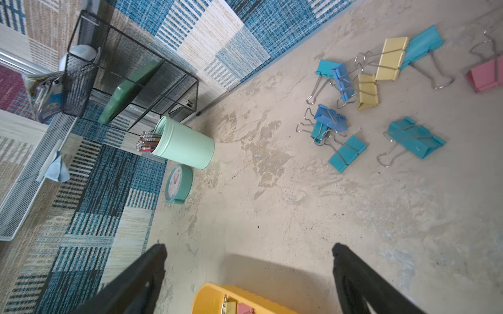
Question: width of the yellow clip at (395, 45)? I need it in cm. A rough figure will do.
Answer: around 3 centimeters

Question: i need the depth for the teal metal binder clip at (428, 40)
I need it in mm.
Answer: around 238 millimeters

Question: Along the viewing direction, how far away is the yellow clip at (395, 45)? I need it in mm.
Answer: around 242 millimeters

